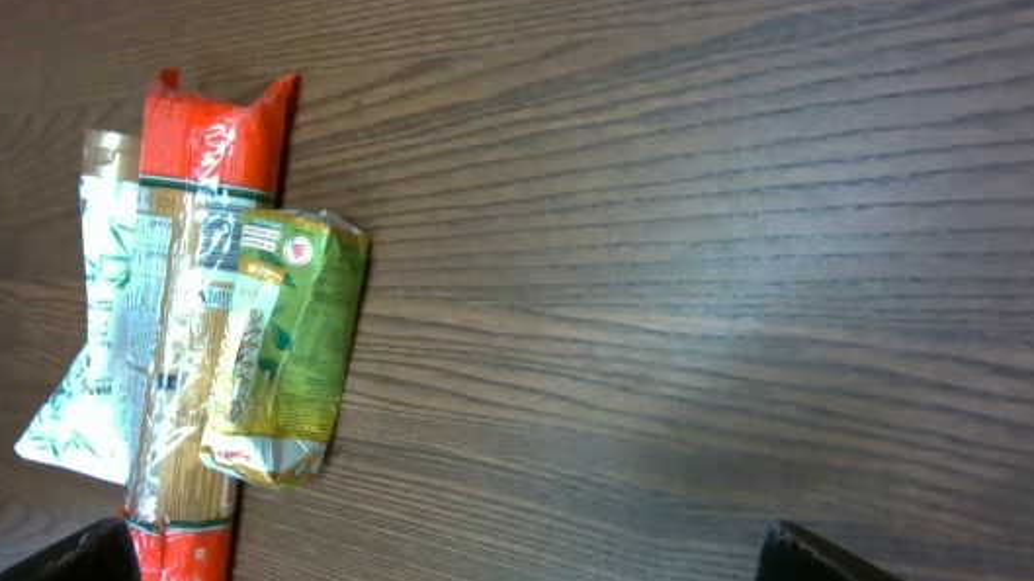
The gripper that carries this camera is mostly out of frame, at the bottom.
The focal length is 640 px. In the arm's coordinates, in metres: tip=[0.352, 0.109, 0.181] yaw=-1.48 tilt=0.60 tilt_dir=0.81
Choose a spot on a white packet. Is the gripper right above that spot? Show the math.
White packet: pixel (75, 439)
Going straight down, the gripper lands at: (635, 410)
Error right in the picture ≈ -0.328 m
Error up in the picture ≈ -0.034 m
Picture right, in the arm's axes = (cos(yaw), sin(yaw)) = (cos(-1.48), sin(-1.48)) = (0.091, -0.996)
Picture up, in the arm's axes = (-sin(yaw), cos(yaw)) = (0.996, 0.091)
Move = error right * picture right + error up * picture up = -0.328 * (0.091, -0.996) + (-0.034) * (0.996, 0.091) = (-0.064, 0.324) m
Goal = tip + move = (0.352, 0.109) + (-0.064, 0.324) = (0.288, 0.433) m
Length of the move = sqrt((-0.064)^2 + 0.324^2) = 0.330 m
Lined up (within 0.02 m)? 0.330 >= 0.02, so no
